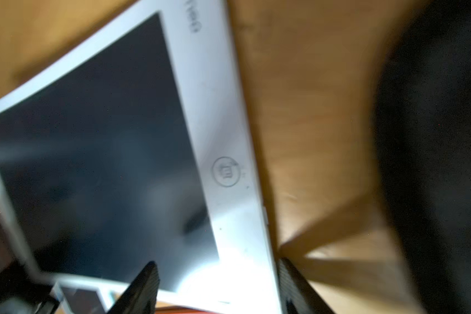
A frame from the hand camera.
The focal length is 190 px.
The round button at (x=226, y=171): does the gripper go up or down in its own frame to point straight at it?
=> Up.
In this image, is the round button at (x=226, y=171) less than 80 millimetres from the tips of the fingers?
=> Yes.
